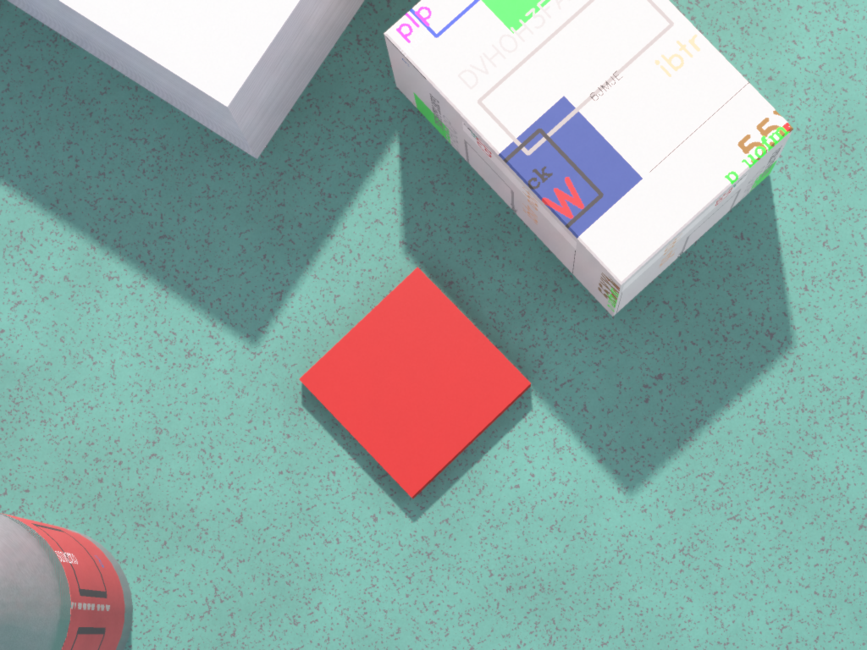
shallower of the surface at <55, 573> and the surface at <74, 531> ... The surface at <55, 573>.
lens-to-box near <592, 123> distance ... 67cm.
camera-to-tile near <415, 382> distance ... 72cm.
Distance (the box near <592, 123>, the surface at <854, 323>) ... 13cm.
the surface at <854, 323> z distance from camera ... 73cm.
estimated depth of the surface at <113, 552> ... 73cm.
